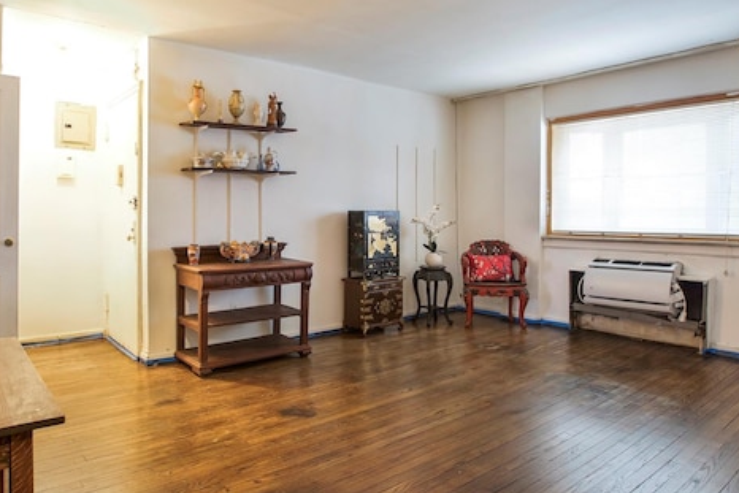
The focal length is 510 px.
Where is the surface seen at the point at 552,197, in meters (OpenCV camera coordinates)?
(2.02, -0.56, 5.90)

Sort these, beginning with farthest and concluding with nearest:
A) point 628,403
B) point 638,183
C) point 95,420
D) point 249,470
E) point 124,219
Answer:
point 638,183
point 124,219
point 628,403
point 95,420
point 249,470

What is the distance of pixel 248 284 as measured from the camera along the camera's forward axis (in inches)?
161

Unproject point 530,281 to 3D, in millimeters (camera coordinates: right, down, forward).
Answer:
(1793, 383, 5986)

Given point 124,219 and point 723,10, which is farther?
point 124,219

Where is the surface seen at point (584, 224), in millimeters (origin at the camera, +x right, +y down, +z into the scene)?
(2262, -246, 5666)

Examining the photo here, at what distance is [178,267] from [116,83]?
1915 mm

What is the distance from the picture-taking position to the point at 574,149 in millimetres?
5695

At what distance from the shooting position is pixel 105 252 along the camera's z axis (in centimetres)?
493

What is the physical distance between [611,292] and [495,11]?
2898 millimetres

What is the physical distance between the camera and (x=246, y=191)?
4615 mm

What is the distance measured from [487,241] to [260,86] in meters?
3.10

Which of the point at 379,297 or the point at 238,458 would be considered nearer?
the point at 238,458

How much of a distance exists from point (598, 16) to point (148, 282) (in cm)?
397

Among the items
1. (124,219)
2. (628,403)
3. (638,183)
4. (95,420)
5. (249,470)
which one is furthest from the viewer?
(638,183)

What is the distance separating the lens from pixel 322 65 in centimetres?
490

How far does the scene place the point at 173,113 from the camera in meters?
4.13

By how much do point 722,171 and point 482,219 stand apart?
241 cm

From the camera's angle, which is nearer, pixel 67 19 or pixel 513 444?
pixel 513 444

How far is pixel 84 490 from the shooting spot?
223 cm

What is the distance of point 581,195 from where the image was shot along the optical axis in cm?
567

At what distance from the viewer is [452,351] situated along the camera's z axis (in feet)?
15.5

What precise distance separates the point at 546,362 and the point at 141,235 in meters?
3.52
